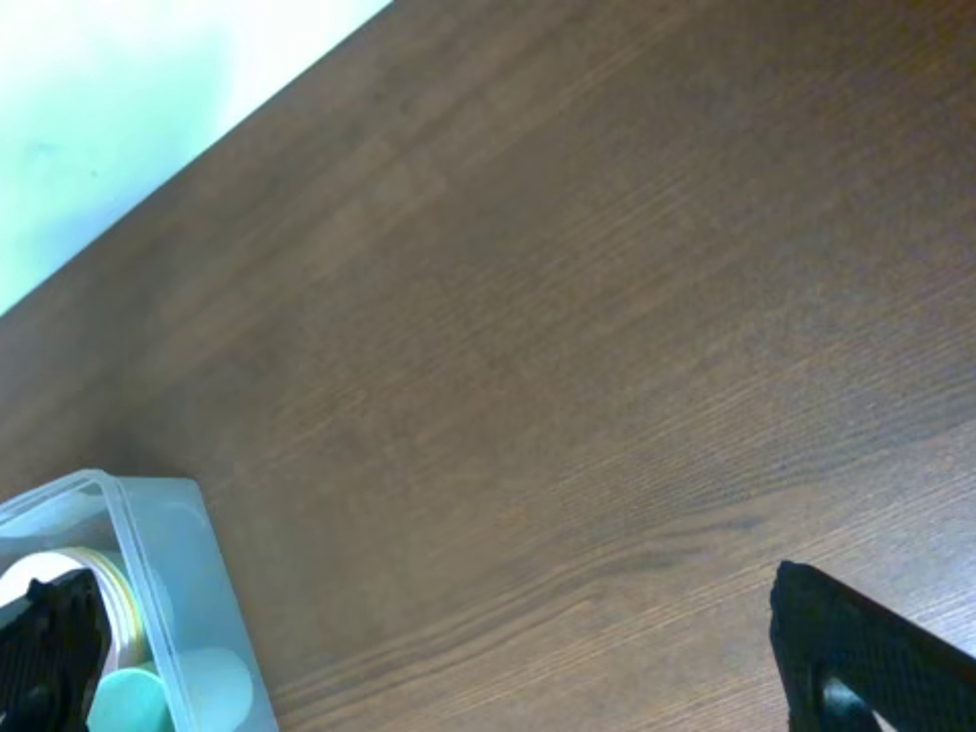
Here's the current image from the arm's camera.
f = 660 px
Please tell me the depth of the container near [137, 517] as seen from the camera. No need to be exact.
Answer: Approximately 400 millimeters
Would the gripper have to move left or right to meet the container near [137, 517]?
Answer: Left
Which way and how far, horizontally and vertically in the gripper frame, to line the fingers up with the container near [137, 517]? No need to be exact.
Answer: Left: 176 millimeters; down: 180 millimeters
